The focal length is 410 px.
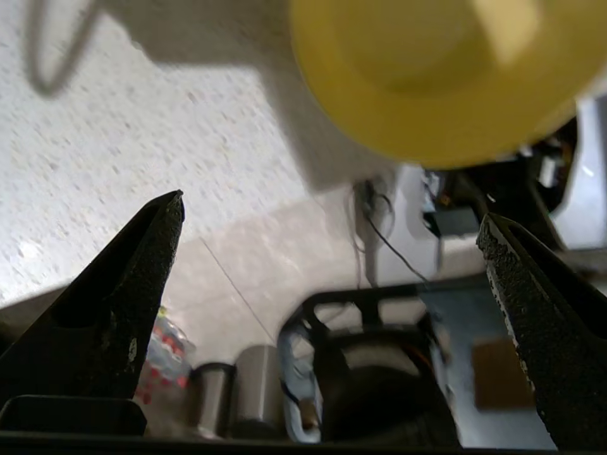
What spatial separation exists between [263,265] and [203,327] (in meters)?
0.394

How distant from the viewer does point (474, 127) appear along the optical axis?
0.187m

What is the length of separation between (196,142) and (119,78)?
48mm

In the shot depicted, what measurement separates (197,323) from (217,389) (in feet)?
0.944

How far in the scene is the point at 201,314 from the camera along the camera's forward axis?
1.509m

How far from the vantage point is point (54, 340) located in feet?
0.240

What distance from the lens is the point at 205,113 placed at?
218mm

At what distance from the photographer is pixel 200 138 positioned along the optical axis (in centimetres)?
22.5

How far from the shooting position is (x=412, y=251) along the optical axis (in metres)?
1.027

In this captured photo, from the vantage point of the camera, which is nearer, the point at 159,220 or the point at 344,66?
the point at 159,220

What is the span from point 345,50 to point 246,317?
1381mm

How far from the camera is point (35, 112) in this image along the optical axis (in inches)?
8.47

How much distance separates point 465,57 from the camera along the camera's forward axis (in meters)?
0.199

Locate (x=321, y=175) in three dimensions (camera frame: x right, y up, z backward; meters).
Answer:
(0.010, 0.030, -0.240)

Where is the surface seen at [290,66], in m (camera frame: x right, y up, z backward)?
(-0.006, 0.080, -0.206)

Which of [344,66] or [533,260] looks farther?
[344,66]

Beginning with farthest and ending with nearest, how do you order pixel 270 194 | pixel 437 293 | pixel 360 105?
pixel 437 293
pixel 270 194
pixel 360 105
